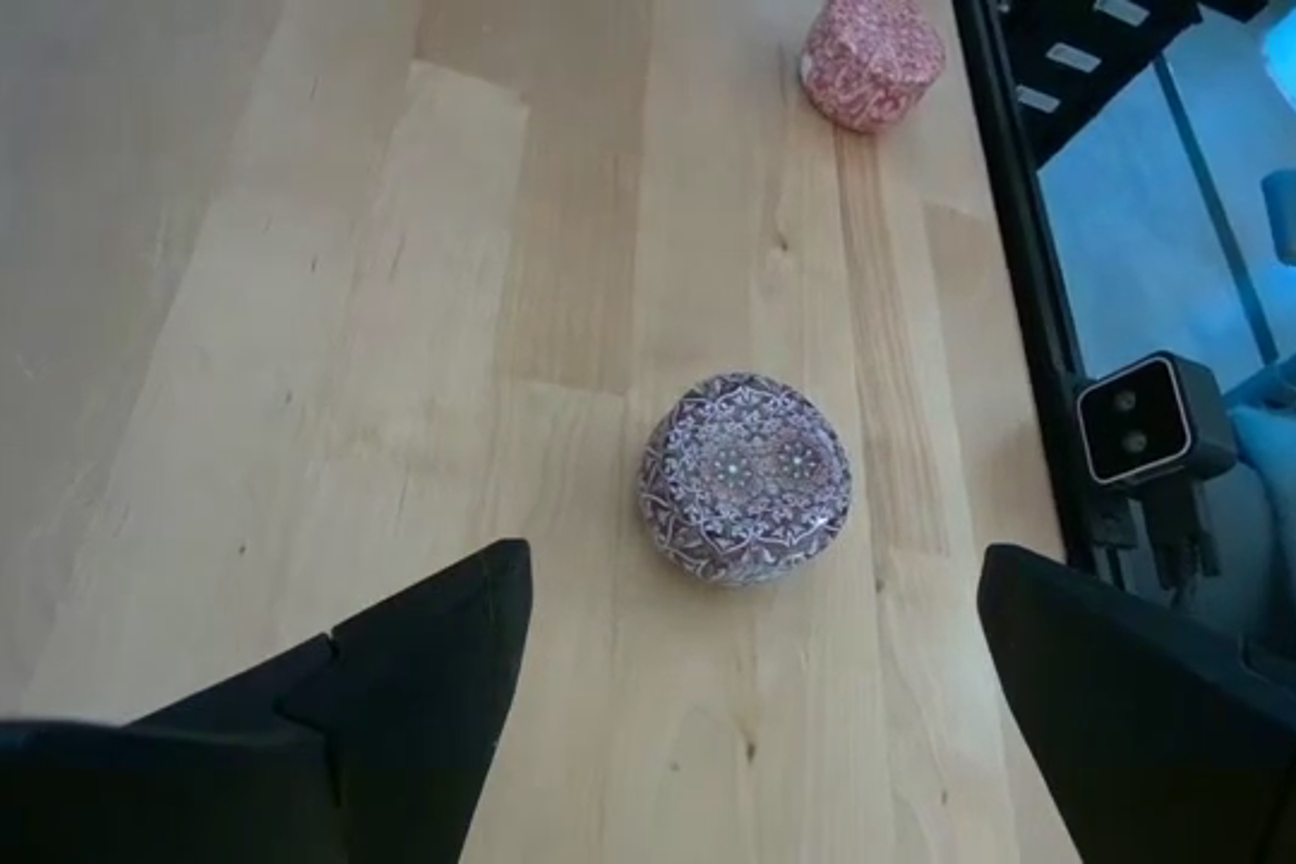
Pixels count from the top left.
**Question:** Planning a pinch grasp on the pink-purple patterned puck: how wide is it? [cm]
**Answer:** 6.5 cm

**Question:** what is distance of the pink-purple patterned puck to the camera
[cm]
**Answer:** 23.1 cm

